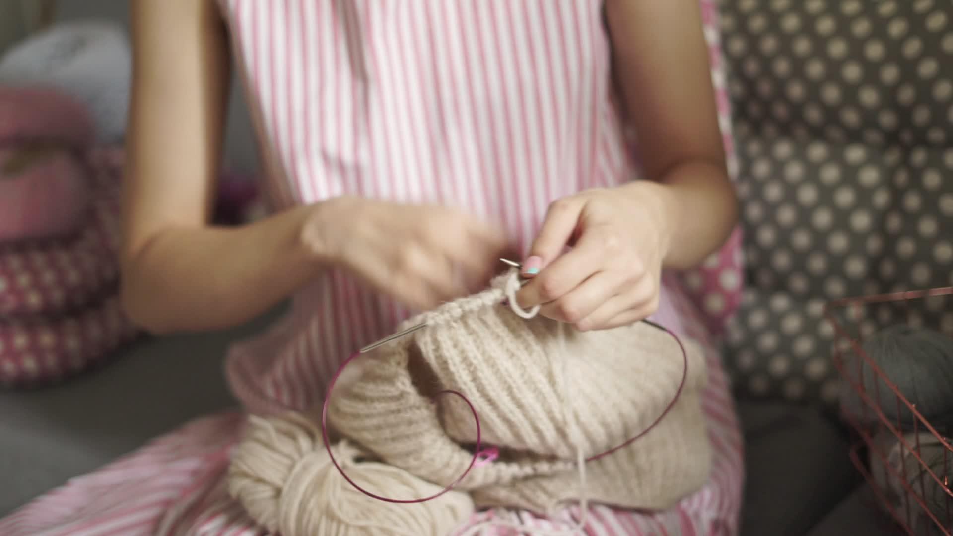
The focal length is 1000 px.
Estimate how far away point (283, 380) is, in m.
0.980
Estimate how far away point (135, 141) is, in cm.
93.9
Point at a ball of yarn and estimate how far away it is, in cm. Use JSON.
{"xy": [322, 492], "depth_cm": 74.2}
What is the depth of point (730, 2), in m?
1.090
